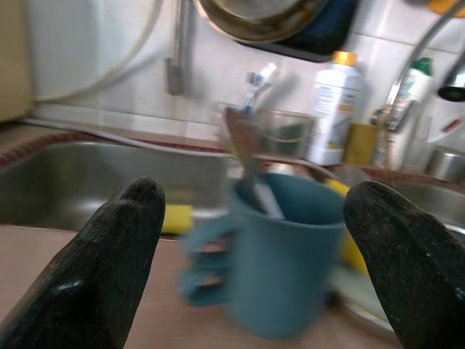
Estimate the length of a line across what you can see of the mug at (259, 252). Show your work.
Real size ~ 10.9 cm
Endpoints: (239, 324), (282, 174)
Apparent size = sqrt((282 - 239)**2 + (324 - 174)**2) = 156 px
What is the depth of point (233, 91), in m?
0.634
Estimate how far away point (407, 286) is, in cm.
7.0
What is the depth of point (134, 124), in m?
0.638
